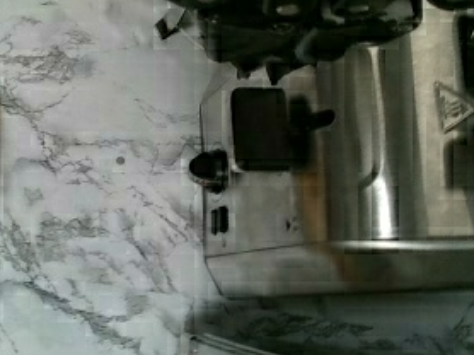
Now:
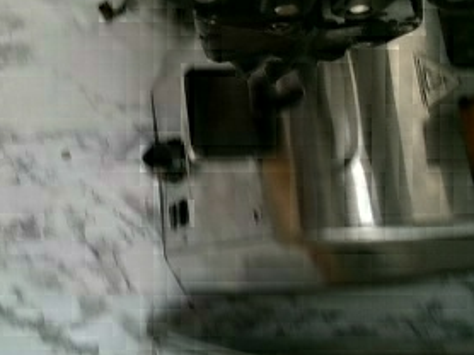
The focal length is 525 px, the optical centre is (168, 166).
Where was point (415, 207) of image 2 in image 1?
[430, 224]
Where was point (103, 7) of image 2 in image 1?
[158, 25]
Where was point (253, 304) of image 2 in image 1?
[286, 311]
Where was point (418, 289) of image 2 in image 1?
[450, 310]
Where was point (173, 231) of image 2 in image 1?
[213, 236]
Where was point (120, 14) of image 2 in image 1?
[174, 32]
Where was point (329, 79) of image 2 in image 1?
[359, 103]
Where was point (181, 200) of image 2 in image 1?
[222, 208]
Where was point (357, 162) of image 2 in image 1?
[380, 180]
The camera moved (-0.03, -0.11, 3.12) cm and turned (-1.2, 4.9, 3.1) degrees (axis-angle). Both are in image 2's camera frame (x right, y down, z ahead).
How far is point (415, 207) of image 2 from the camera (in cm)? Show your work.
Same point in image 1: (430, 224)
Lens distortion: small
Without the rotation = (430, 224) rotated by (1.2, -4.9, -3.1) degrees = (378, 198)
Disparity in x = 378 - 415 = -37 px
Pixels from centre = 378 - 168 = 210 px
Depth = (focal length * move right - pixels from centre * move ahead) / disparity = (525 * (-0.03) - 210 * 3.12) / (-37) = (-15.75 - 655.2) / (-37) = -670.95 / (-37) = 18.1 cm
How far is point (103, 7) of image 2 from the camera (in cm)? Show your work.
Same point in image 1: (158, 25)
Lens distortion: small
Without the rotation = (158, 25) rotated by (1.2, -4.9, -3.1) degrees = (105, 14)
Disparity in y = 14 - 7 = 7 px, too small to triangulate
Estimated depth ≈ 36.1 cm
